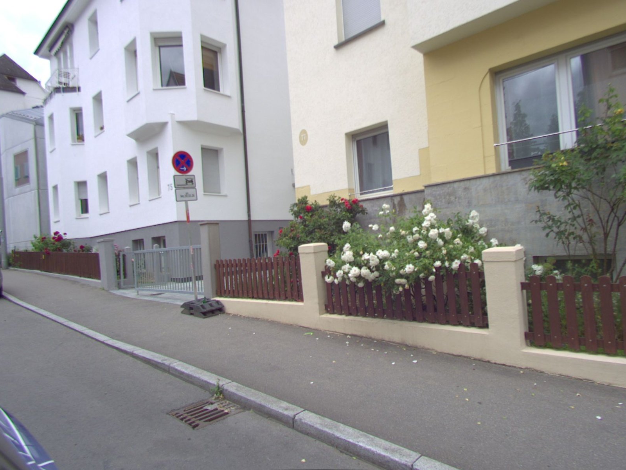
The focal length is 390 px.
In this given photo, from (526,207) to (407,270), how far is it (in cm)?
232

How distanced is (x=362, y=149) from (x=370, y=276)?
4.57m

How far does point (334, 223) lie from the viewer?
7655mm

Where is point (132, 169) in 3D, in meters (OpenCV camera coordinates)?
(-6.64, -2.33, 14.54)

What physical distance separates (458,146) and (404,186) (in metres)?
1.45

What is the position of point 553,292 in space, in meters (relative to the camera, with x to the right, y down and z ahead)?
(2.67, 0.62, 4.24)

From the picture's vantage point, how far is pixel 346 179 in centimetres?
827

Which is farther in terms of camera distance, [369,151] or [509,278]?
[369,151]

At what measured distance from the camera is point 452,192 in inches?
241

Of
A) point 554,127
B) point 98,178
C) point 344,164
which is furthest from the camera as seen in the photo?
point 98,178

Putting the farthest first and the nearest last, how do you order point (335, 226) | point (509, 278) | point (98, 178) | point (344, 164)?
point (98, 178) > point (344, 164) > point (335, 226) > point (509, 278)

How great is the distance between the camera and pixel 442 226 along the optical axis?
13.9 ft

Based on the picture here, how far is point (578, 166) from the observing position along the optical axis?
12.8 ft

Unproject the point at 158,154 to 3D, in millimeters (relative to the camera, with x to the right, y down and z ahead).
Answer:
(-5256, -2646, 13440)

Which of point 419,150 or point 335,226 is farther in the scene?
point 335,226

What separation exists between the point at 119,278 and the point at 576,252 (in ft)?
36.1

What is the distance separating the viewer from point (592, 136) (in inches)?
179

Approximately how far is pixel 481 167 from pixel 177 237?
362 inches

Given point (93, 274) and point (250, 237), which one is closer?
point (93, 274)

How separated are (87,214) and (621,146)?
749 inches

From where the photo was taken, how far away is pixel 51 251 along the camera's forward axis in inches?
616

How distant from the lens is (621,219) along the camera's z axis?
456cm

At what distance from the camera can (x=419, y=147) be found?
7.07 m
